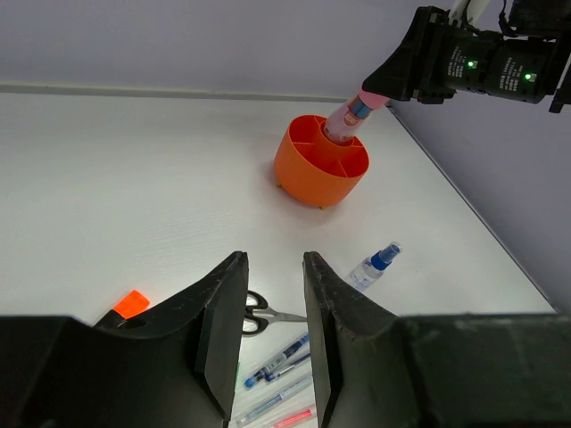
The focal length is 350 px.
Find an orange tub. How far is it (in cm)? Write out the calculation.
Location: (318, 171)
Edge pixels: (282, 140), (353, 185)
Size in pixels = √((353 - 282)² + (185 - 140)²) = 84 px
Physical size ≈ 13.5 cm
Distance = focal length × physical size / size in pixels = 350 × 13.5 / 84 = 56.2 cm
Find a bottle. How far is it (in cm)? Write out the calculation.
Location: (369, 271)
Edge pixels: (367, 258), (383, 274)
Size in pixels = √((383 - 367)² + (274 - 258)²) = 23 px
Physical size ≈ 2.9 cm
Distance = focal length × physical size / size in pixels = 350 × 2.9 / 23 = 44.1 cm
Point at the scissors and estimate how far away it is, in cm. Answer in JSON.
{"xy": [259, 309], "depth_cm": 45.3}
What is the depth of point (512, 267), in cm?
72.9
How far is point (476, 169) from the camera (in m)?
0.839
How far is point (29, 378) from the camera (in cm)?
3.2
